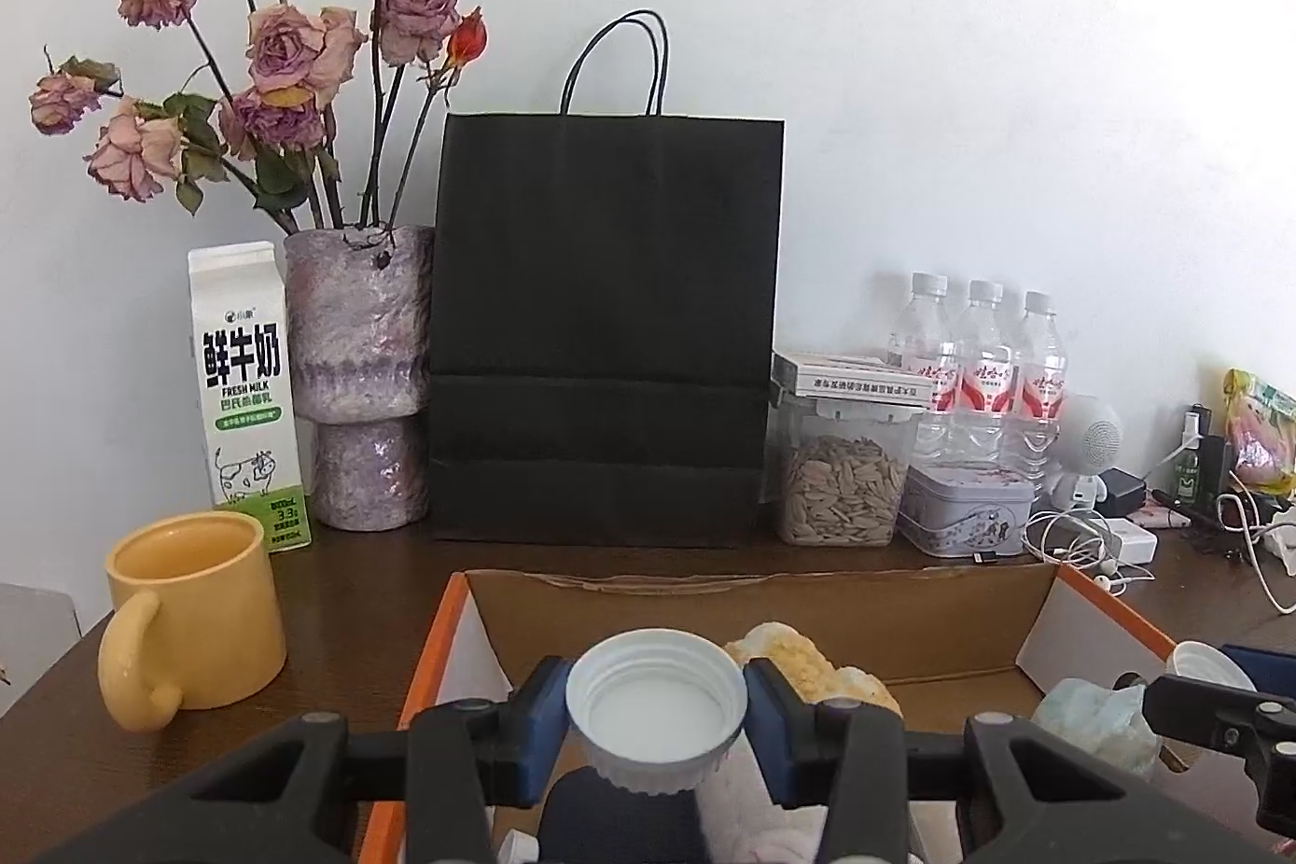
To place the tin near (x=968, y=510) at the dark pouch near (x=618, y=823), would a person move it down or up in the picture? Down
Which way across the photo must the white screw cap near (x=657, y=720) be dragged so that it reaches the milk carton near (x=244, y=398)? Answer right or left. Left
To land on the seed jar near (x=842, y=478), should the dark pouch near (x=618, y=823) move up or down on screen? Up
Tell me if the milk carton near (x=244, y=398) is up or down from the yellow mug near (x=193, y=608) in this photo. Up
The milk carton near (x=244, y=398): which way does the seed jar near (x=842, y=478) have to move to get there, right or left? Left
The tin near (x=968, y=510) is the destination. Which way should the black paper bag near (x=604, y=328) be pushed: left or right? Right
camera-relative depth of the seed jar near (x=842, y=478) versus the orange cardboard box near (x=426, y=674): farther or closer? Farther
